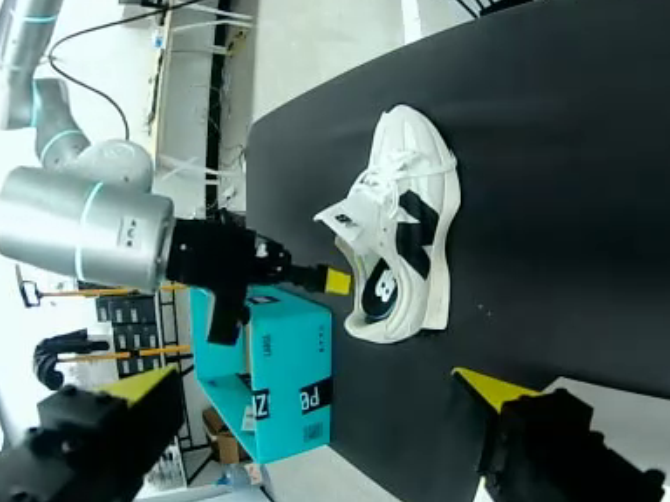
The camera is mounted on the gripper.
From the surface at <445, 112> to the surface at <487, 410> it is 41.4 centimeters.
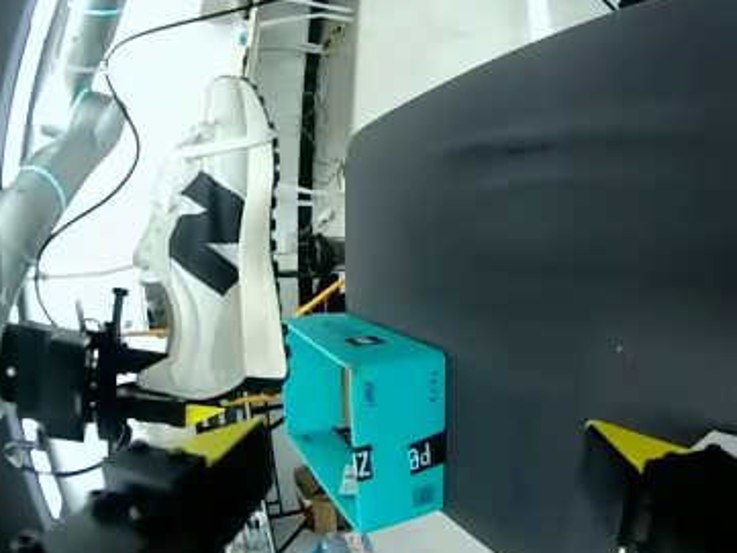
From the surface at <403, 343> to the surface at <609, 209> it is 40.3 centimeters.
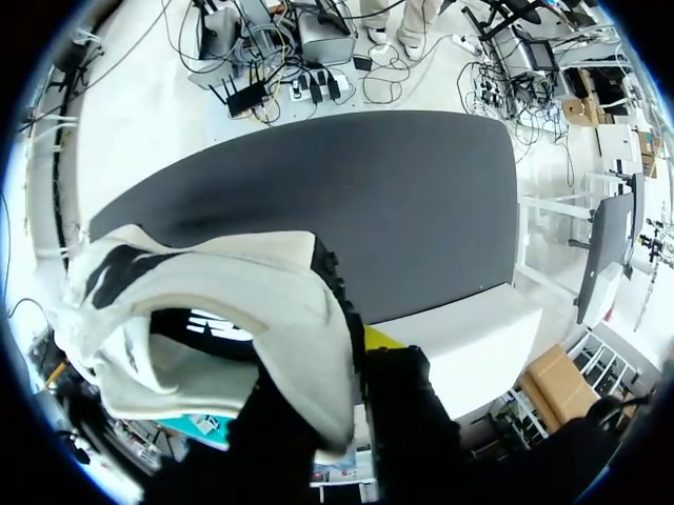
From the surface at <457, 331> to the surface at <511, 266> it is 24.9 centimeters.
